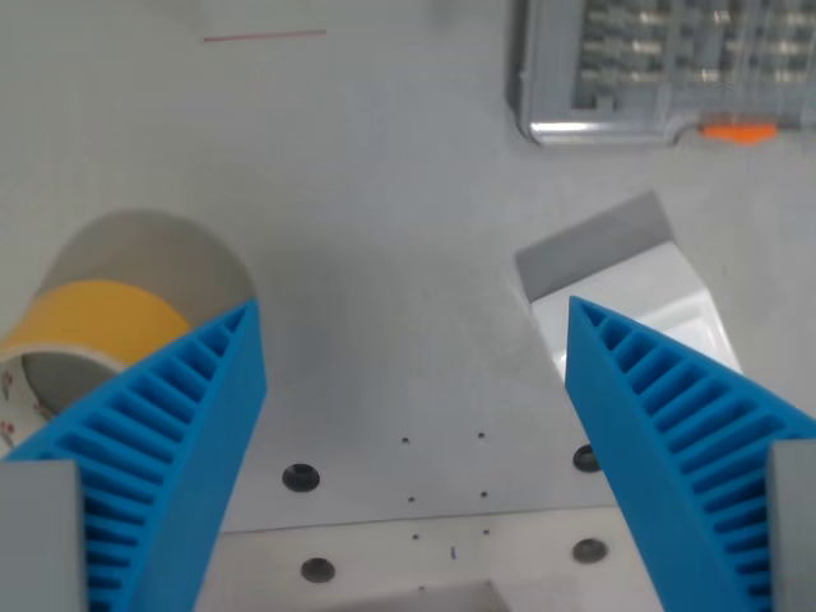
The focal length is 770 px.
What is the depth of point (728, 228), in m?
0.32
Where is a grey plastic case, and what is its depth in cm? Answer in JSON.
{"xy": [663, 70], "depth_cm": 27.2}
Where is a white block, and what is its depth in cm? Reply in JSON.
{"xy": [649, 288], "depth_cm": 29.8}
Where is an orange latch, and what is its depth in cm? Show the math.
Pixel: (737, 131)
Endpoints: (700, 133), (777, 133)
Span in pixels = 777 − 700 = 77 px
Physical span ≈ 2.8 cm
Depth = focal length × physical span / span in pixels = 770 × 2.8 / 77 = 28.0 cm
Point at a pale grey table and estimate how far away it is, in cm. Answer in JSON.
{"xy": [384, 193], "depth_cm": 30.9}
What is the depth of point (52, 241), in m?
0.32
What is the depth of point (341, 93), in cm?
29.1
